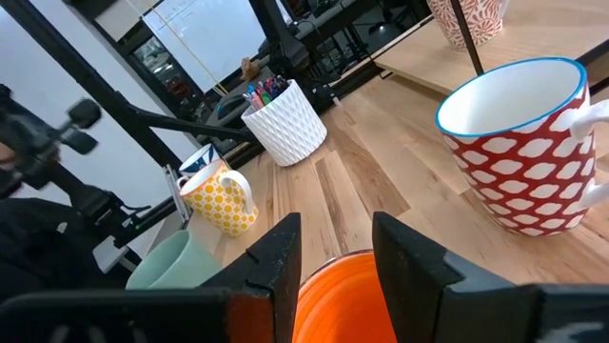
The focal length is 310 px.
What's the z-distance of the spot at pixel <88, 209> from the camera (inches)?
30.7
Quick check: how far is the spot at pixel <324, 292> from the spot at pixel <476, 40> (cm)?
40.0
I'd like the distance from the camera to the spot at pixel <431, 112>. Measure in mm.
445
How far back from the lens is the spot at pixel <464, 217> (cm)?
27.7
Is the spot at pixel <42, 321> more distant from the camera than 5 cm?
no
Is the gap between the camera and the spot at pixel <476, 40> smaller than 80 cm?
yes
